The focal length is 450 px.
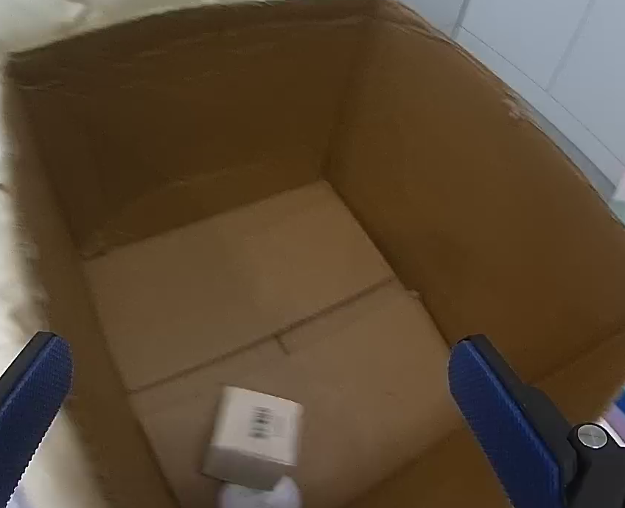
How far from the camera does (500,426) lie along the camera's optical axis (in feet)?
0.284

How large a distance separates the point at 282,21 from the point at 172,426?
11.99 inches

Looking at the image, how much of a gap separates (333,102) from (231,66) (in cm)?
11.6

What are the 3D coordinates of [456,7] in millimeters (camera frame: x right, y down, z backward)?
(543, -861, -1391)

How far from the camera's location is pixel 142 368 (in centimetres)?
32.9

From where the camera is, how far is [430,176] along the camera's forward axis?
34.2 centimetres

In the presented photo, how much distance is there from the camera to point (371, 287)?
412 millimetres

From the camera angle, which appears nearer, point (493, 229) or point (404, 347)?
point (493, 229)

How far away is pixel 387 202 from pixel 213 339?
0.192 meters

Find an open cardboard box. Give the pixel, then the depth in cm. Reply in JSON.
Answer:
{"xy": [469, 166], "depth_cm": 30.4}

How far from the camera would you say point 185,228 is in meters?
0.407

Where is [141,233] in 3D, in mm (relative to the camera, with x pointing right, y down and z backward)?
(-153, -17, -385)

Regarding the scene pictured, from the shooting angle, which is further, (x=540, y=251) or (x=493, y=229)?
(x=493, y=229)

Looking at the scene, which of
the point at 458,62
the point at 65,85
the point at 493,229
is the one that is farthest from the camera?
the point at 493,229

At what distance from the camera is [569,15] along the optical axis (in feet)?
3.625

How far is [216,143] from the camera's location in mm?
354

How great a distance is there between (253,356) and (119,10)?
343 millimetres

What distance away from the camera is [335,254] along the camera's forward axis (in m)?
0.424

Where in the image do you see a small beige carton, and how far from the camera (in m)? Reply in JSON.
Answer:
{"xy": [256, 429], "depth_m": 0.271}
